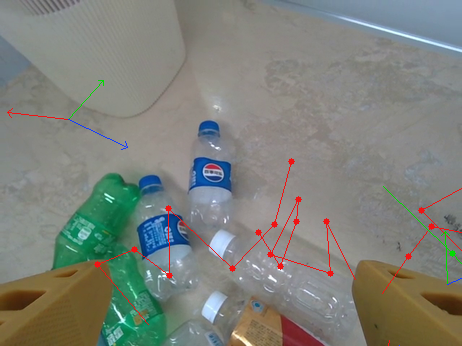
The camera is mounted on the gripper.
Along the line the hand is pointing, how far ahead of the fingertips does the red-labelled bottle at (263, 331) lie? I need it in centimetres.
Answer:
10.1 cm
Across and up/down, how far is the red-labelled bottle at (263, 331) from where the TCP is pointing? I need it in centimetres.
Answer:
3.0 cm right and 18.2 cm down
